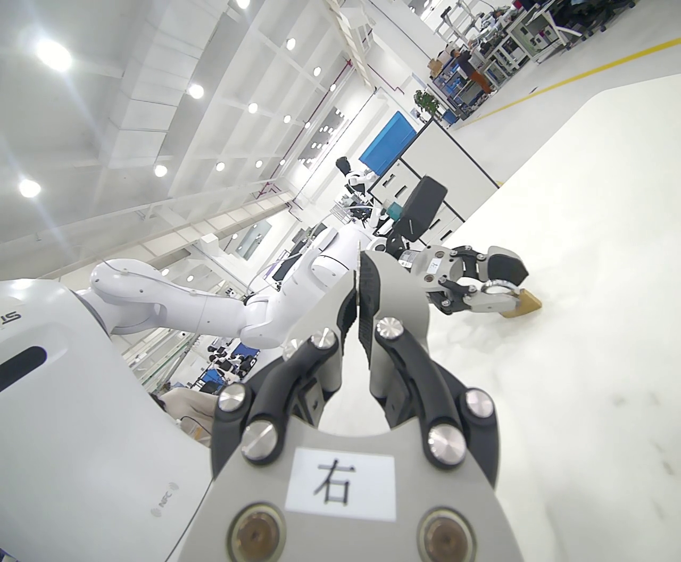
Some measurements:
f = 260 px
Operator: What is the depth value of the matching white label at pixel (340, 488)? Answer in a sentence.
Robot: The camera sees the matching white label at pixel (340, 488) at a depth of 6 centimeters.
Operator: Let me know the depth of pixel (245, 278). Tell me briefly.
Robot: The image puts pixel (245, 278) at a depth of 698 centimeters.
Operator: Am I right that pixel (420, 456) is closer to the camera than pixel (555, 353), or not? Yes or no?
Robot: Yes
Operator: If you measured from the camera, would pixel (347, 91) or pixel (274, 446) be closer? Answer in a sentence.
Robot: Looking at pixel (347, 91) and pixel (274, 446), what sits nearer the lens is pixel (274, 446).
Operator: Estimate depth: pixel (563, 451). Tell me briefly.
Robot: The depth of pixel (563, 451) is 16 centimeters.
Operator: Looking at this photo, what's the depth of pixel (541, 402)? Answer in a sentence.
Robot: In this image, the depth of pixel (541, 402) is roughly 20 centimeters.
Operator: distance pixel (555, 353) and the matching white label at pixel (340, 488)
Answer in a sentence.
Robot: The matching white label at pixel (340, 488) lies at a distance from pixel (555, 353) of about 26 centimeters.
